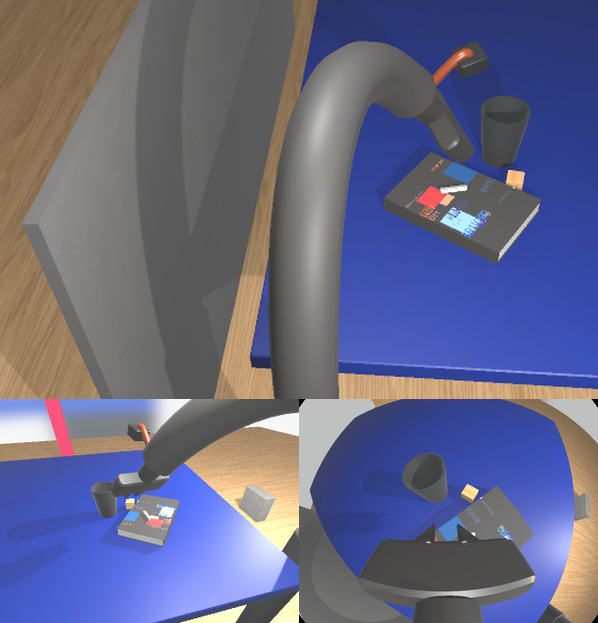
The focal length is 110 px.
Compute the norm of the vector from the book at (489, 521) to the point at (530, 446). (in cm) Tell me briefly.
Roughly 31.9 cm in a straight line.
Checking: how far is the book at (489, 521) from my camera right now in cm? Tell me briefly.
21.5 cm, roughly.
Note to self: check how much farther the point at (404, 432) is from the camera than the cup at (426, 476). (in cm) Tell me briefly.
by 11.6 cm
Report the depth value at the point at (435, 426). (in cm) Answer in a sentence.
That's 34.1 cm.
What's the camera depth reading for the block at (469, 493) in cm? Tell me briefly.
Somewhere near 23.3 cm.
